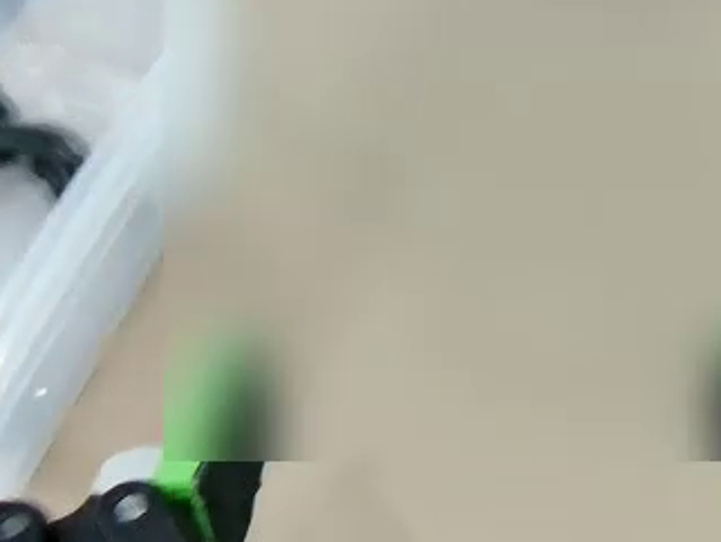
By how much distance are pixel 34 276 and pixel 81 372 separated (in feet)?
0.324

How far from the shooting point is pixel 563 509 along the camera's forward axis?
363 millimetres

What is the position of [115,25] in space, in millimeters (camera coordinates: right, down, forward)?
(-148, -140, 449)

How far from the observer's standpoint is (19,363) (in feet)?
1.074

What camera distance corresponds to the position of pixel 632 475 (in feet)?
1.197

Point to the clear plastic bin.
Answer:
(72, 303)

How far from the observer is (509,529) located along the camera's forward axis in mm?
362

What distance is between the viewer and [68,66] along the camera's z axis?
1.604 feet

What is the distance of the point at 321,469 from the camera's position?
0.384 m

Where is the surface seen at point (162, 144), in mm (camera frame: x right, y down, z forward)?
(-94, -58, 372)

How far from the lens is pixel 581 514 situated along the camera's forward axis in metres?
0.361

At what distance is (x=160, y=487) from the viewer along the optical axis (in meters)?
0.108
